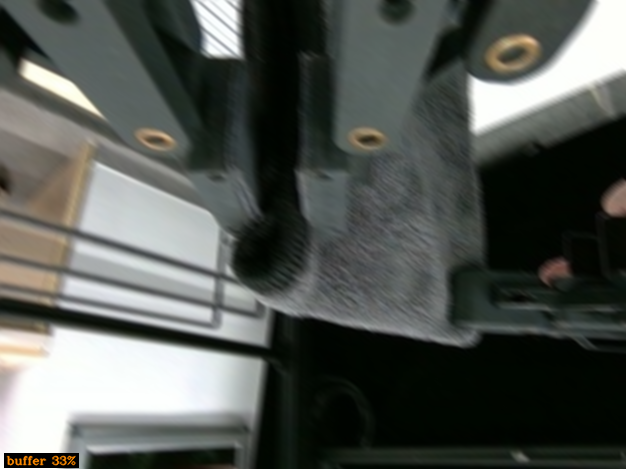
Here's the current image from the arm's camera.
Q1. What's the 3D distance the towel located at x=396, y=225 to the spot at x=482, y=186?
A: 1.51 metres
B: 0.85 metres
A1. A

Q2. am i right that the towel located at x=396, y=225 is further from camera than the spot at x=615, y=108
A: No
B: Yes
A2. A

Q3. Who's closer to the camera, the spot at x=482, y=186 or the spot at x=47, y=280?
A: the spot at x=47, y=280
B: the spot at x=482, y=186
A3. A

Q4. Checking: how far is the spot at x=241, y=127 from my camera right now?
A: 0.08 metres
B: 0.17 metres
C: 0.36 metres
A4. A

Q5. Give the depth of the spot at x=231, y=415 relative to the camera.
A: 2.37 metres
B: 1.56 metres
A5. B

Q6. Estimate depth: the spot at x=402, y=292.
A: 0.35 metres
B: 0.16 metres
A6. B

